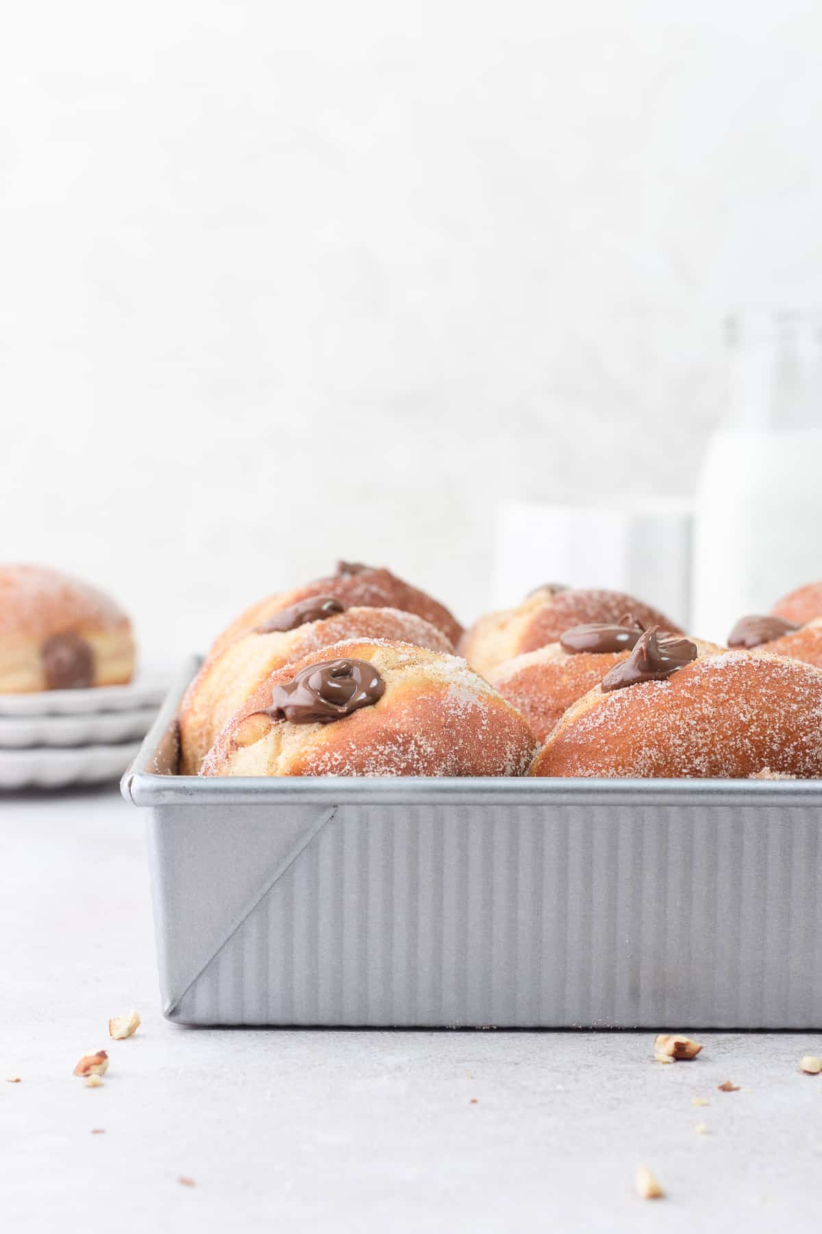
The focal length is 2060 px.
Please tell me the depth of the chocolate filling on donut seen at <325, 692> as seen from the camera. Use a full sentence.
The scene depth at the chocolate filling on donut seen at <325, 692> is 0.502 metres.

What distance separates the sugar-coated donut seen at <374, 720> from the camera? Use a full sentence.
The sugar-coated donut seen at <374, 720> lies at roughly 0.496 metres from the camera.

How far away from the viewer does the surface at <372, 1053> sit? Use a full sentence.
The surface at <372, 1053> is at a depth of 0.487 metres.

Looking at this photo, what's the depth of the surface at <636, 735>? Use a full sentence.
The surface at <636, 735> has a depth from the camera of 0.497 metres.

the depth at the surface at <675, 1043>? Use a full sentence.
Relative to the camera, the surface at <675, 1043> sits at a depth of 0.485 metres.

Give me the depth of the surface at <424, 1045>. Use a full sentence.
Seen from the camera, the surface at <424, 1045> lies at a depth of 0.491 metres.

